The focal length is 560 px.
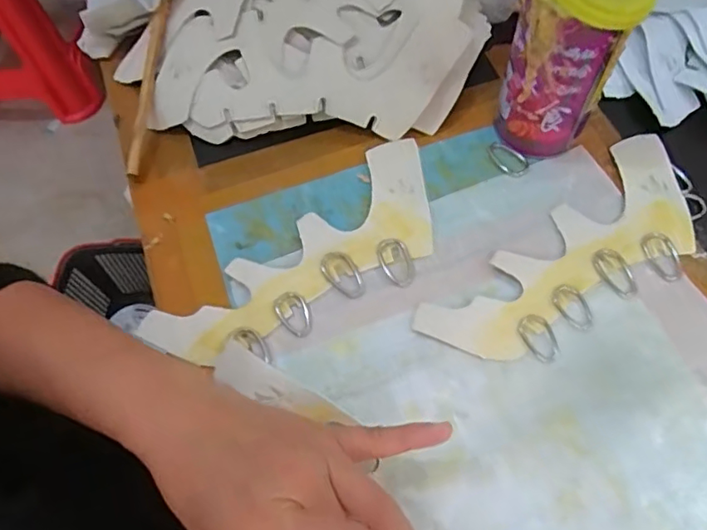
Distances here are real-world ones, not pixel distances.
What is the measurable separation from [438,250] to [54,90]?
1354 mm

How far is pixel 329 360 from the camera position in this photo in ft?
1.102

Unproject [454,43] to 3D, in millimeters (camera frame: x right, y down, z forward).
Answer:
(73, -160, 401)

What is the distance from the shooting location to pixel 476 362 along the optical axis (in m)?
0.331

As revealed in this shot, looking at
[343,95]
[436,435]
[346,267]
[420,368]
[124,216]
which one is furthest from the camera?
[124,216]

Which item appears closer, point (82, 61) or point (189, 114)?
point (189, 114)

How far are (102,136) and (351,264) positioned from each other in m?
1.238

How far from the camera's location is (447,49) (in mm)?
401

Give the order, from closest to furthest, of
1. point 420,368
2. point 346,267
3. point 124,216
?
1. point 420,368
2. point 346,267
3. point 124,216

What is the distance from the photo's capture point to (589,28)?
308 mm

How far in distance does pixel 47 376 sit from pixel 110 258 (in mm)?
810

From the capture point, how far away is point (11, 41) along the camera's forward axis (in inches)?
50.96

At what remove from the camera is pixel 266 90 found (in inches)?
16.36

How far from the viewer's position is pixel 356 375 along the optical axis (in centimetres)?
32.9

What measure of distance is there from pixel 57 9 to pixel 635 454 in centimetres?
178.9

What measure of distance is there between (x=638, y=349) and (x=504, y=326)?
7.9 centimetres

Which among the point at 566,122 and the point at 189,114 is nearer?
the point at 566,122

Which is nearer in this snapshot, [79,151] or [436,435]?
[436,435]

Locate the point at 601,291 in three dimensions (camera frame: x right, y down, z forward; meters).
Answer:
(0.156, 0.016, 0.348)

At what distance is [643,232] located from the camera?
36.6 centimetres

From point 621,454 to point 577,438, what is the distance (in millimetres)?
23

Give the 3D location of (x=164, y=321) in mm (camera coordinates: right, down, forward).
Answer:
(-120, 36, 352)

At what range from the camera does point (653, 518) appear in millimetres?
286
